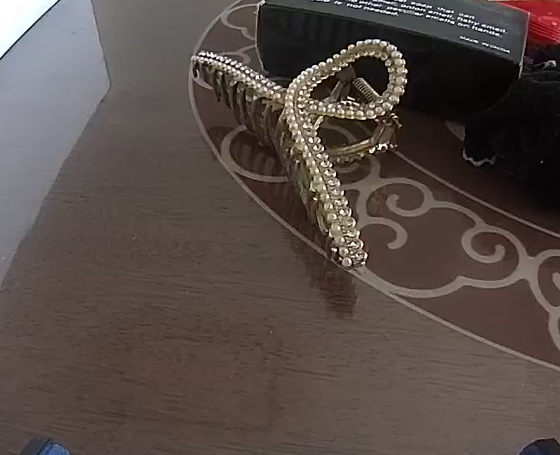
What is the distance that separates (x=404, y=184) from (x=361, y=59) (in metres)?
0.049

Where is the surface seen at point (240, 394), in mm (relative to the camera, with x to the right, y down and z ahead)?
(-10, 40, 121)

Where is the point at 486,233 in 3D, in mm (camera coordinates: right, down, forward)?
(64, 1, 155)

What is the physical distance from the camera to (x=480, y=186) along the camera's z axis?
17.0 cm

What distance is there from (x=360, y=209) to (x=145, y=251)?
0.219 feet

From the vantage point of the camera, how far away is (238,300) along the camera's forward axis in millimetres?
140

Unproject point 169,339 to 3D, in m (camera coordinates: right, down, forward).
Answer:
(-0.029, 0.029, 0.132)

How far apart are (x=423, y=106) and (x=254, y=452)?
0.469 ft

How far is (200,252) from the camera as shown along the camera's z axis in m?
0.152

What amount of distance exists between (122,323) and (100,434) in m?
0.032

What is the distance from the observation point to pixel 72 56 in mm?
245

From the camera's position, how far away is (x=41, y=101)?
0.216m

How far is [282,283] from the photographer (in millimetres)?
144

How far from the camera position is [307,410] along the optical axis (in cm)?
11.8

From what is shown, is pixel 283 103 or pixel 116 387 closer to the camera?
pixel 116 387

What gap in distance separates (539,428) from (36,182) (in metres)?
0.180

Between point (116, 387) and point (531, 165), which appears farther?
point (531, 165)

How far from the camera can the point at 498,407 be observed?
0.116 meters

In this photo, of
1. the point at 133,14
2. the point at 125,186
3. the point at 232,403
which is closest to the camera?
the point at 232,403

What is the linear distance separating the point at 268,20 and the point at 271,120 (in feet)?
0.195

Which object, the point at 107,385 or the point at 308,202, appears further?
the point at 308,202

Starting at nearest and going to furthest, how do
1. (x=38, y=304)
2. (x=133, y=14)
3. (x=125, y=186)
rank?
(x=38, y=304) → (x=125, y=186) → (x=133, y=14)

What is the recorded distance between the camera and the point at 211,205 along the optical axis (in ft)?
0.543
